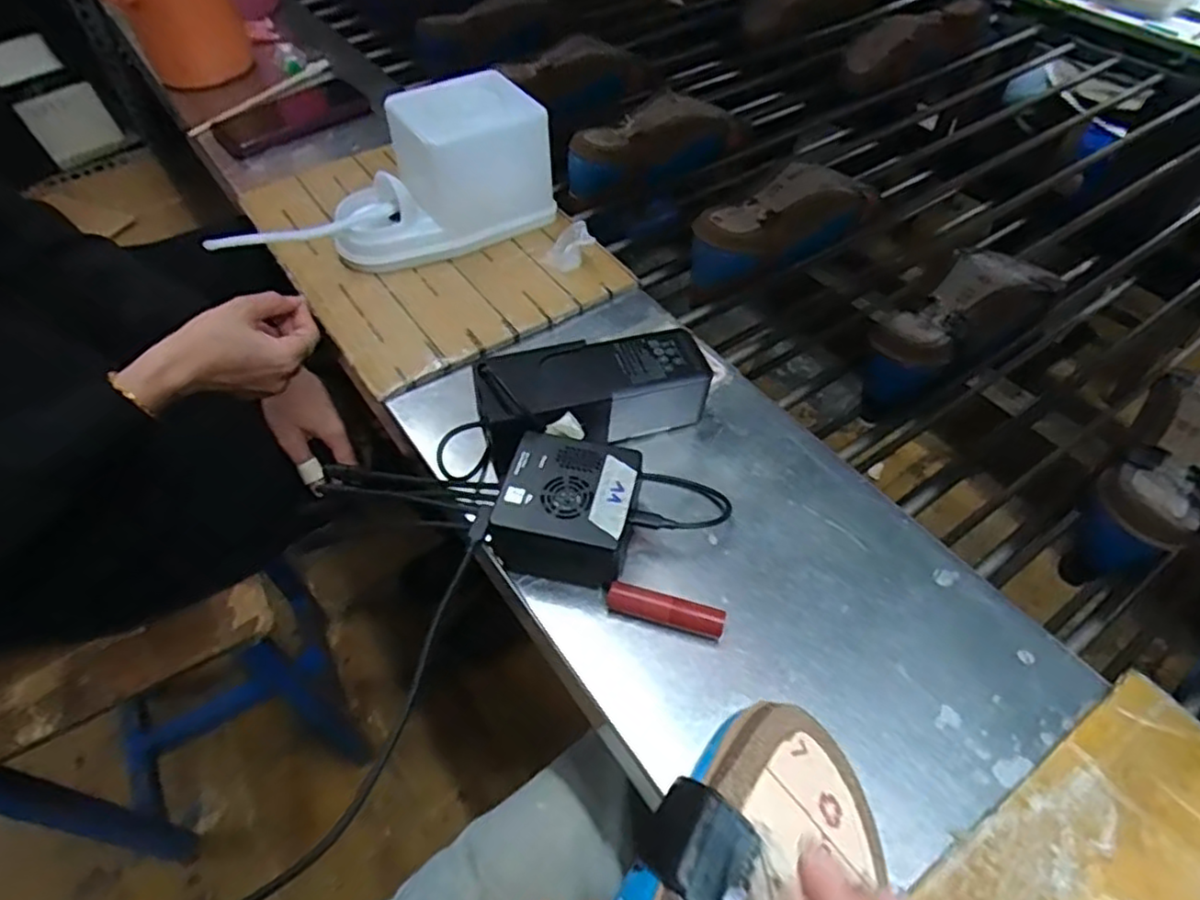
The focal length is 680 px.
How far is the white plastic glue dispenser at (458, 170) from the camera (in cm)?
58.2
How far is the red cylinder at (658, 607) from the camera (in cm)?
38.8
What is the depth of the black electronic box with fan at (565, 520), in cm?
41.1
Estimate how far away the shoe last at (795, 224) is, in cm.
66.7
